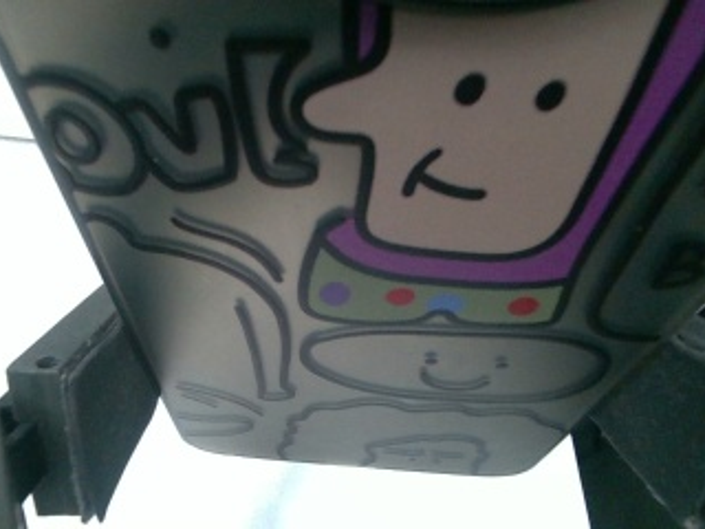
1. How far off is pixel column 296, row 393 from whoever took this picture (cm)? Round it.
About 8 cm.
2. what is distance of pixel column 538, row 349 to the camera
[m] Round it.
About 0.07 m.
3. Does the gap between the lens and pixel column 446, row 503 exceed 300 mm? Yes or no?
No.
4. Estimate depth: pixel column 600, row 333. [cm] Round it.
About 6 cm.
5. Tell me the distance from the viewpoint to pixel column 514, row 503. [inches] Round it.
About 6 in.
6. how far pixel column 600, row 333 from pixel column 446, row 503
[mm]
About 111 mm.
